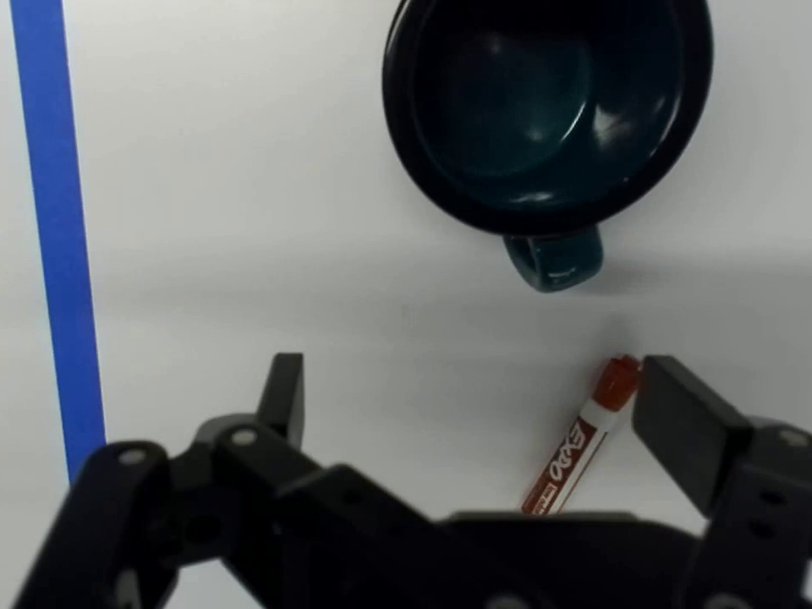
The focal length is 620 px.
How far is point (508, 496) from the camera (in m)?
0.346
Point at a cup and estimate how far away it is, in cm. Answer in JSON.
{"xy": [540, 202], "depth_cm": 22.6}
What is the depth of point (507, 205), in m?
0.218
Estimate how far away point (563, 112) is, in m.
0.269
